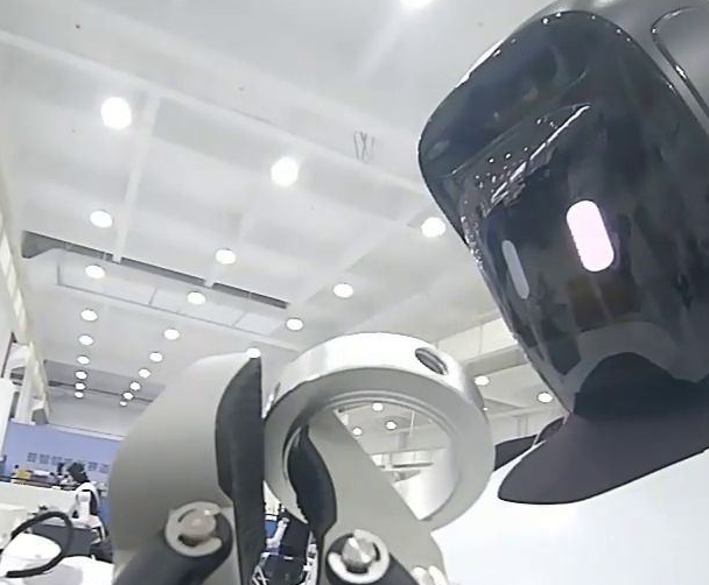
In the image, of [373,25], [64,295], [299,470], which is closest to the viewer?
[299,470]

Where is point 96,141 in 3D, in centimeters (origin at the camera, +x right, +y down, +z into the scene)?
(-257.1, -152.2, 565.1)

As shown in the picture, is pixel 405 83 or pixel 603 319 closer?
pixel 603 319

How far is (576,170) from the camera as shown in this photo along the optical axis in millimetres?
320

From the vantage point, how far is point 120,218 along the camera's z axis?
6.601m

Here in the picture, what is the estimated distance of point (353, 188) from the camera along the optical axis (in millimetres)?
6001

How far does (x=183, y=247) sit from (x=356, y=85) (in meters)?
3.130

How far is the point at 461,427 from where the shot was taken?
5.09 inches

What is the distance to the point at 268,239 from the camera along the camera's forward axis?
6.857 metres

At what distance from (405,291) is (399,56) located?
10.611ft

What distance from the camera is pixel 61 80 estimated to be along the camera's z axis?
5038 mm

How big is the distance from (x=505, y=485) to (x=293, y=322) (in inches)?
315.56

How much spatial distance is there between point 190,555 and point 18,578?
537 mm

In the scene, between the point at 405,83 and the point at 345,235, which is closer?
the point at 405,83

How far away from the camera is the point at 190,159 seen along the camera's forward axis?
5.817 m

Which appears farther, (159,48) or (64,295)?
(64,295)

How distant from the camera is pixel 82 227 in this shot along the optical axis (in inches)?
270.49

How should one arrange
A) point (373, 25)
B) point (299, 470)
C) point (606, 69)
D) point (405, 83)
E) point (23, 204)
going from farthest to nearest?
point (23, 204)
point (405, 83)
point (373, 25)
point (606, 69)
point (299, 470)

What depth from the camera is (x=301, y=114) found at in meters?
5.233

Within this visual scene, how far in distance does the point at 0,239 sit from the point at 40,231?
0.639m

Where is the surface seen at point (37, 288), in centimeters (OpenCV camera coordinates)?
(-425.4, -12.2, 719.5)

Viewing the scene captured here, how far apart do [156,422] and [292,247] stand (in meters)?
6.909

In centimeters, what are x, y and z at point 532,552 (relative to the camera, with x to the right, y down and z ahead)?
(8.4, 11.9, 25.1)
